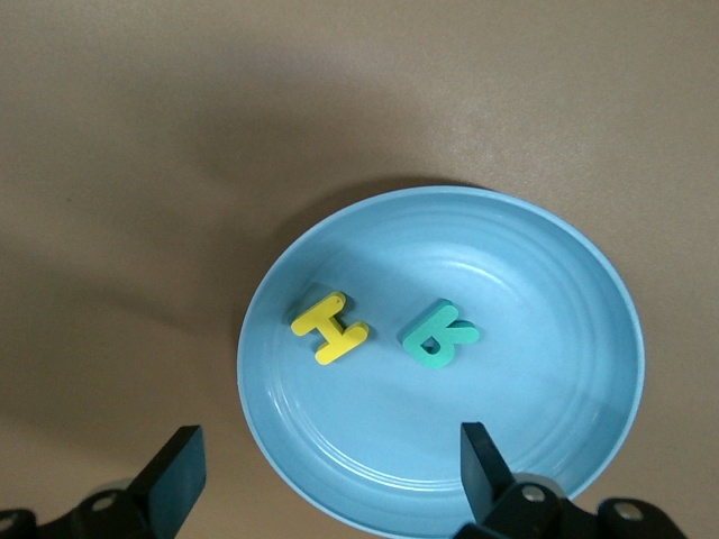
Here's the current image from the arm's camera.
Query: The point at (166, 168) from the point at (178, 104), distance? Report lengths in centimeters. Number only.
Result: 3.1
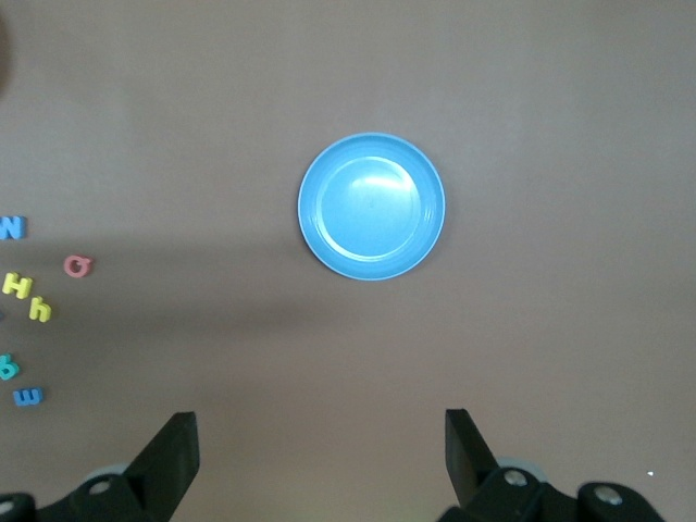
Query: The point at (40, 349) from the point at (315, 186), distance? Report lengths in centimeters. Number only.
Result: 47.8
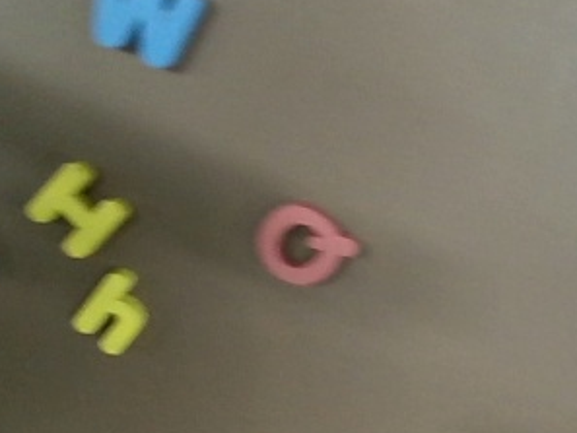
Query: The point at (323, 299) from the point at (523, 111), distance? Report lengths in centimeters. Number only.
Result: 11.1
